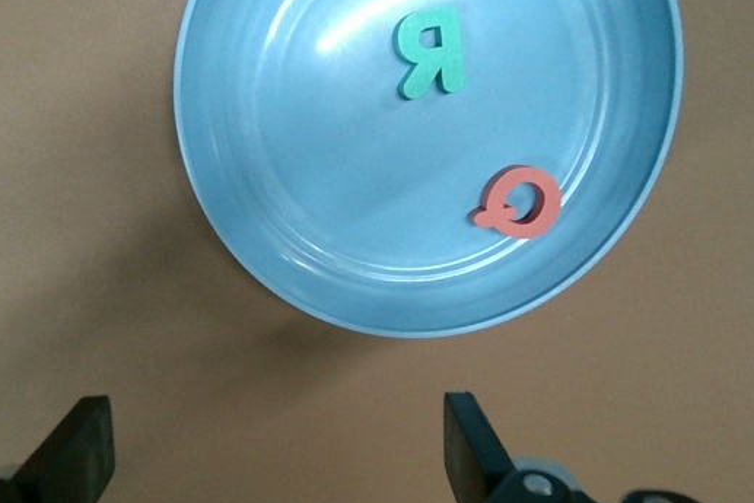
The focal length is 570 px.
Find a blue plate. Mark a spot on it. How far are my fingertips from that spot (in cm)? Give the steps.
Where the fingertips would meet: pixel (279, 401), depth ≈ 16.4 cm
Blue plate: pixel (285, 266), depth ≈ 23.3 cm
Ahead = object depth - fingertip depth = 23.3 - 16.4 = 6.9 cm
Right of the fingertips ≈ -0.2 cm
Down from the fingertips ≈ -3.1 cm
Distance = sqrt(ahead^2 + right^2 + down^2) = sqrt(6.9^2 + (-0.2)^2 + (-3.1)^2) = 7.6 cm
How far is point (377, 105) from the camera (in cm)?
23.3
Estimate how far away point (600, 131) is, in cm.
23.9
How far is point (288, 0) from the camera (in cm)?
21.9
